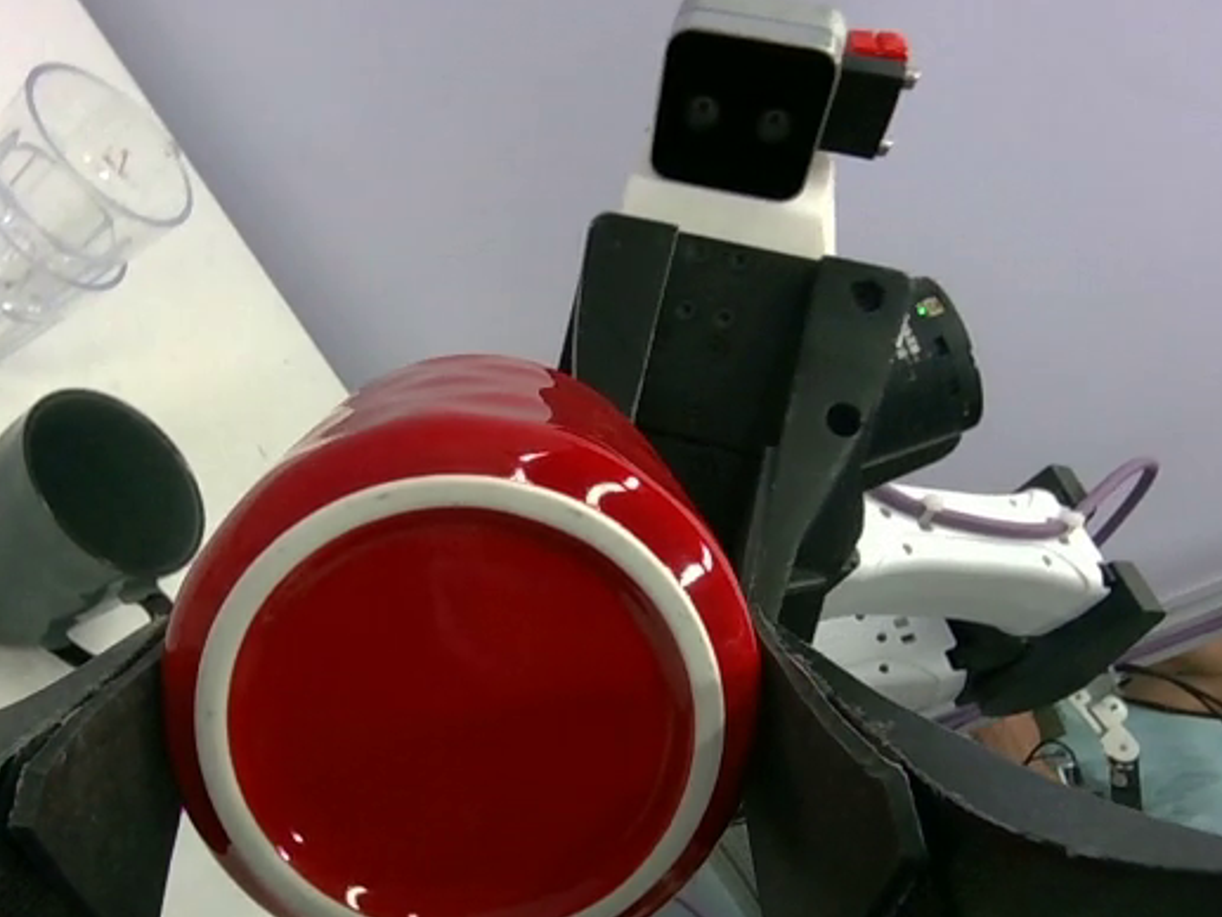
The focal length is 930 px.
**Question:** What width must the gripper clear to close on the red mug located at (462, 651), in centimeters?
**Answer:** 7.6 centimeters

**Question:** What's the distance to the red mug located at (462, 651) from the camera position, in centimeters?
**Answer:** 11.4 centimeters

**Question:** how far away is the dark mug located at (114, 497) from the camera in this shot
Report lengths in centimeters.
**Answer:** 40.0 centimeters

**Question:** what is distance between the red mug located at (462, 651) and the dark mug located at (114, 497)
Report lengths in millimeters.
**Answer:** 333 millimeters

